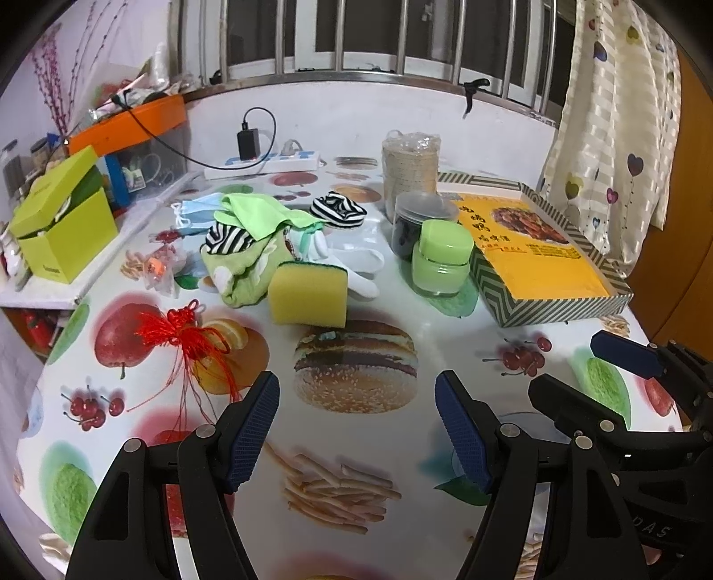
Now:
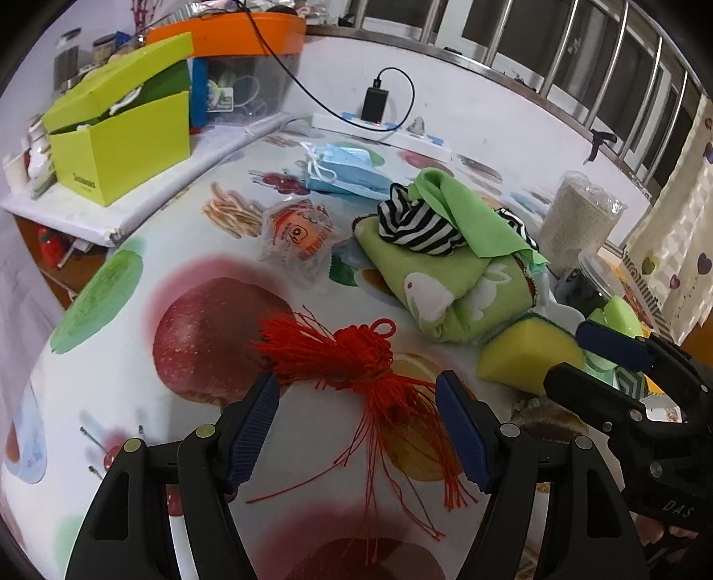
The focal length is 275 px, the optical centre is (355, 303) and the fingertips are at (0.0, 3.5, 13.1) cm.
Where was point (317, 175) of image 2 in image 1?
[180, 225]
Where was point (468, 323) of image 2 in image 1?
[253, 287]
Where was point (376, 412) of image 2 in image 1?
[190, 353]
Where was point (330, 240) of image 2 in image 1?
[172, 265]
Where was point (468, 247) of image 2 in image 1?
[253, 237]
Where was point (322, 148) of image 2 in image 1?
[183, 204]
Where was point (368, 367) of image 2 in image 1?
[178, 326]
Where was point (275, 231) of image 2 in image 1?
[146, 270]
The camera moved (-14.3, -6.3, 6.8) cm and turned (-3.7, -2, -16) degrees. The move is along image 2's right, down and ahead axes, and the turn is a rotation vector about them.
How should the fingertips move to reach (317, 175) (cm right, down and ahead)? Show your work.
Same point in image 1: (180, 225)
Lens distortion: too large to triangulate
Depth ≈ 22.3 cm
Right of the camera ≈ -3.4 cm
Down from the camera ≈ -11.3 cm
Offset = (right, down, depth) - fingertips = (-3.4, -11.3, 22.3) - (0.0, 3.5, 13.1) = (-3.4, -14.8, 9.2) cm
Between the fingers? no
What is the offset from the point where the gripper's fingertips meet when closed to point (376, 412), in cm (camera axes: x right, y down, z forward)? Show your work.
Same point in image 1: (190, 353)
Lens distortion: too large to triangulate
Depth ≈ 13.1 cm
Right of the camera ≈ 1.1 cm
Down from the camera ≈ 5.5 cm
Offset = (right, down, depth) - fingertips = (1.1, 5.5, 13.1) - (0.0, 3.5, 13.1) = (1.1, 2.0, 0.0) cm
Between the fingers? no
